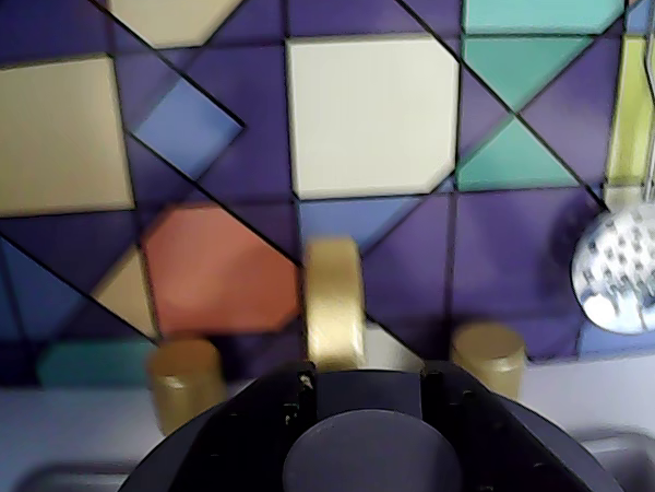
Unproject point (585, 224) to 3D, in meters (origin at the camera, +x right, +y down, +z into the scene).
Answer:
(0.100, -0.008, 0.271)

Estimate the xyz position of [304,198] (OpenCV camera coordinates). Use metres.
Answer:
(-0.009, -0.017, 0.262)

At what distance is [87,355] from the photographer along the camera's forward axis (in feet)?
0.975

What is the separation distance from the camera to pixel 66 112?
0.247 meters

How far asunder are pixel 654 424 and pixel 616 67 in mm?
143

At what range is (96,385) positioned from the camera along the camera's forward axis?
30.5cm

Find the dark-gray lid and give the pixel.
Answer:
(370, 463)

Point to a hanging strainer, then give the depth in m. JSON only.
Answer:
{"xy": [626, 267], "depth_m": 0.264}

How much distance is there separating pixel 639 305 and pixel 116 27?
21.8 cm

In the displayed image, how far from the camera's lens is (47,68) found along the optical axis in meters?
0.241

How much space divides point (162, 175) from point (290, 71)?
60 mm

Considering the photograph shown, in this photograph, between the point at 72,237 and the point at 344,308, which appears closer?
the point at 344,308

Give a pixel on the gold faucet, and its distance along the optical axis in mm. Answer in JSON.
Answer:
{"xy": [335, 299], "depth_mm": 203}

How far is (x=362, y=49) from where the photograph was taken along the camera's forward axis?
0.237m

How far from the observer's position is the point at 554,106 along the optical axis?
0.247 metres

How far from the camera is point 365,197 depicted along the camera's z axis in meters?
0.262

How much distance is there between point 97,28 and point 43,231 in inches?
3.20

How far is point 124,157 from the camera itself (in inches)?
10.02

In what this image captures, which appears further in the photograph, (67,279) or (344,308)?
(67,279)
